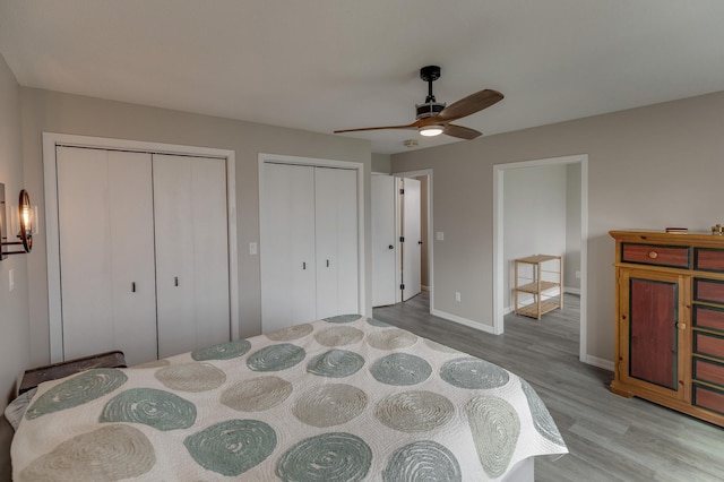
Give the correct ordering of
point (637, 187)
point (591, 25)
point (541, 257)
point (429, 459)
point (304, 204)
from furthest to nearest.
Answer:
point (541, 257) → point (304, 204) → point (637, 187) → point (591, 25) → point (429, 459)

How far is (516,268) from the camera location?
5121 mm

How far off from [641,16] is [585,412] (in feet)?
8.66

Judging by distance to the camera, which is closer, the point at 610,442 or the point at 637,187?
the point at 610,442

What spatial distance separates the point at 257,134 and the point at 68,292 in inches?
82.9

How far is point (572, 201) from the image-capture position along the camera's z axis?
6098 millimetres

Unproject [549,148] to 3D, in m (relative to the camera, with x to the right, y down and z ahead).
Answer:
(2.00, -0.98, 3.64)

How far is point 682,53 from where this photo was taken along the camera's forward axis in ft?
6.68

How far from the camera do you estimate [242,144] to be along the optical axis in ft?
11.2

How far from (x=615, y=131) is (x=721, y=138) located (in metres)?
0.71

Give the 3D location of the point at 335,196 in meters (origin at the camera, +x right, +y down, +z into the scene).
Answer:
(-0.33, -0.55, 4.21)

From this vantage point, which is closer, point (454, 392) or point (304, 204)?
point (454, 392)

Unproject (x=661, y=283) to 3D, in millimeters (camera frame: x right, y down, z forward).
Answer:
(2311, 328, 2637)

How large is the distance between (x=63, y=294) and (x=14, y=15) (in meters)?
1.94

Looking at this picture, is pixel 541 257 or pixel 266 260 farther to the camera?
pixel 541 257

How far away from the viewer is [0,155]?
1.78 meters

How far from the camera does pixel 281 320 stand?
150 inches

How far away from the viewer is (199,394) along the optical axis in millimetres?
1572

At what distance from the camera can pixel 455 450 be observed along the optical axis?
1248 mm

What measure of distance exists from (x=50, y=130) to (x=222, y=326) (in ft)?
6.84

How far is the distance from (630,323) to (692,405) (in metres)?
0.65

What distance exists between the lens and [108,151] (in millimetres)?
2797

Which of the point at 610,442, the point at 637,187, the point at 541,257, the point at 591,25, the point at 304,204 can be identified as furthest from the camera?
the point at 541,257
